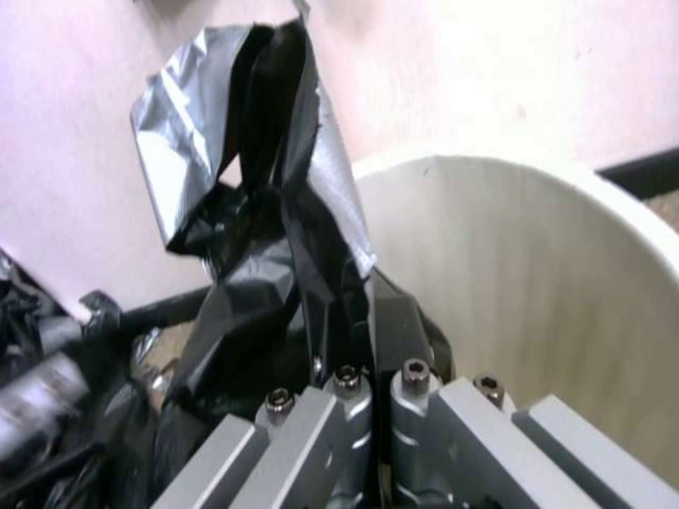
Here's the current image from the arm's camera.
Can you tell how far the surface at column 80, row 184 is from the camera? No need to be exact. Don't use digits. Twenty inches.
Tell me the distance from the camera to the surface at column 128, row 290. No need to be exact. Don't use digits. Twenty-six inches.
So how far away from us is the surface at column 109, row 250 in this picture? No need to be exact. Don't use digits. Twenty-three inches.
